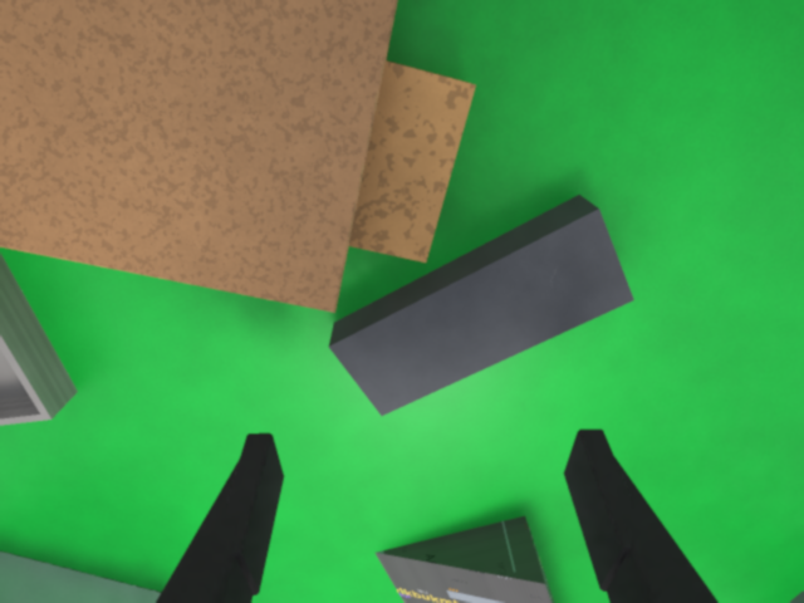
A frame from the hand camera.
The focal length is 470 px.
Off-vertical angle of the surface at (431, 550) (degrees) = 0°
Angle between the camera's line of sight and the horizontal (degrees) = 63°
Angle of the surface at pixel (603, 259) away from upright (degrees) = 90°
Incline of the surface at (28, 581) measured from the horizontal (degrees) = 90°
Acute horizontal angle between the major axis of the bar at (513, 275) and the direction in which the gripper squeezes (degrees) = 29°
